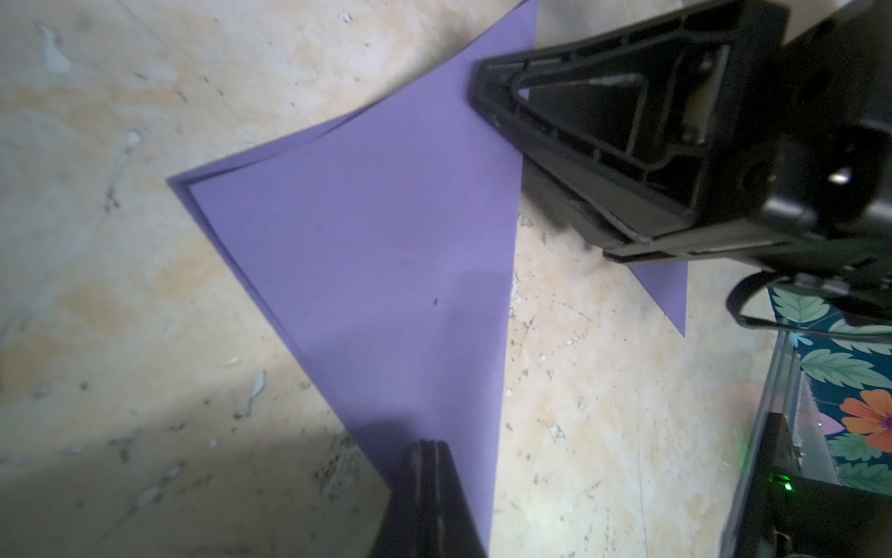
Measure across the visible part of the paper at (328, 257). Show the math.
Real size ≈ 9.7 cm
Edge pixels: (217, 248), (512, 274)
Apparent size = √((512 − 217)² + (274 − 248)²) = 296 px
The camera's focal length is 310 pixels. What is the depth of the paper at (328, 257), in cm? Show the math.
Depth = focal length × real size / apparent size = 310 × 9.7 / 296 = 10.2 cm
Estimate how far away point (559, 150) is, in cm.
10.6
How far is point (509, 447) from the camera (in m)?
0.115
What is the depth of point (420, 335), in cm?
9.8
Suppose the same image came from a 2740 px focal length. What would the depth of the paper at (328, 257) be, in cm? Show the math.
Depth = focal length × real size / apparent size = 2740 × 9.7 / 296 = 89.8 cm
